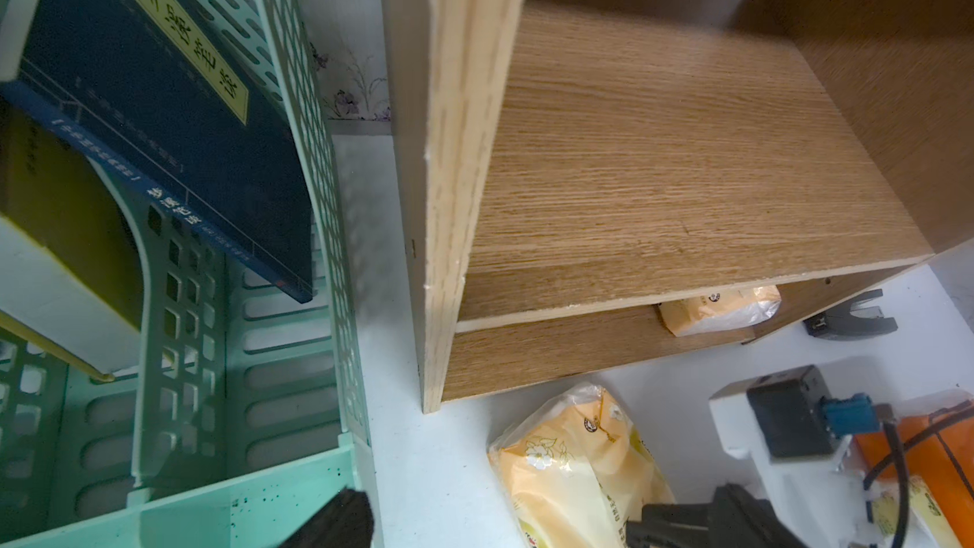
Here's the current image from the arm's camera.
Relative to the gripper, how far over to the left or right is the pale-yellow pack @ <575, 468>? Roughly is fine. -> right 20 millimeters
Work out how far the gripper fingertips are from the green rack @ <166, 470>. Roughly is fine. -> about 204 millimeters
How far forward, along the gripper's axis, is the pale-yellow pack @ <575, 468> from the tips of the jaws? Roughly is fine. -> about 112 millimeters
